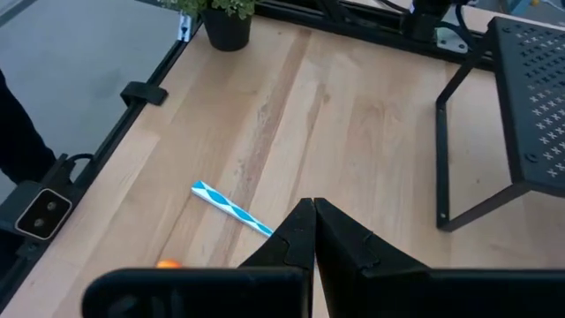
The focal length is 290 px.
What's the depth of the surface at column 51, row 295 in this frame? About 270 mm
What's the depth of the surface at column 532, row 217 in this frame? About 351 mm
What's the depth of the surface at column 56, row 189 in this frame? About 286 mm
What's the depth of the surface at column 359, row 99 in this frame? About 426 mm
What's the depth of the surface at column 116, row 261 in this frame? About 289 mm
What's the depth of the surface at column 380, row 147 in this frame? About 386 mm
